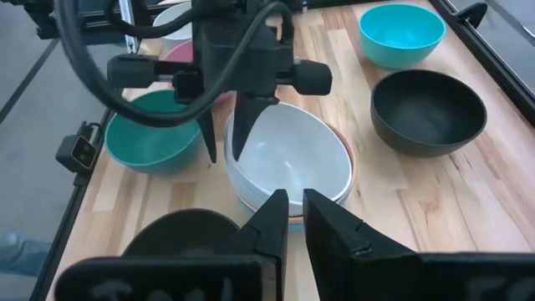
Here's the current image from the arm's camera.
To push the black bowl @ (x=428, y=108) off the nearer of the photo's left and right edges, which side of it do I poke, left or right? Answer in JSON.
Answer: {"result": "left"}
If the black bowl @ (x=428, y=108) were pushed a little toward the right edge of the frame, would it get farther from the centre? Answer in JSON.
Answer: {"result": "yes"}
